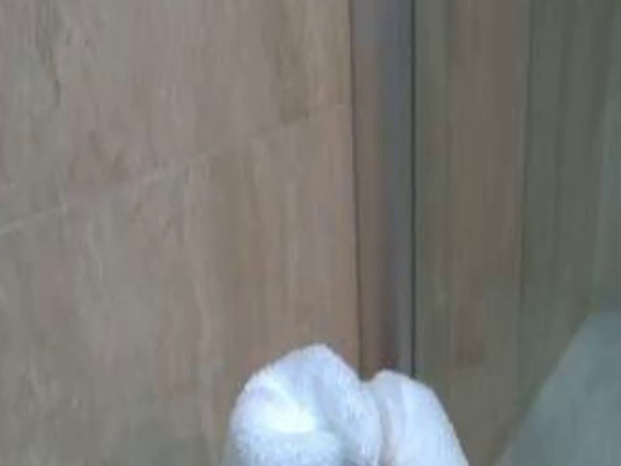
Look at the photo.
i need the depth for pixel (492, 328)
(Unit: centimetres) From the viewpoint of this photo, pixel (492, 328) is 44.3 cm away.
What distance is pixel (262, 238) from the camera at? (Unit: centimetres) In camera coordinates, pixel (262, 238) has a depth of 38.8 cm.
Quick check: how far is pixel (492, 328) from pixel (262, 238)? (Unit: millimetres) The distance of pixel (492, 328) from pixel (262, 238) is about 184 mm.
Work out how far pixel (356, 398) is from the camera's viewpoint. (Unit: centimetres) From the viewpoint of this photo, pixel (356, 398) is 19.3 cm away.
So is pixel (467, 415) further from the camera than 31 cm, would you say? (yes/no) yes
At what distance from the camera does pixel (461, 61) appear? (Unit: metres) Pixel (461, 61) sits 0.422 m from the camera.
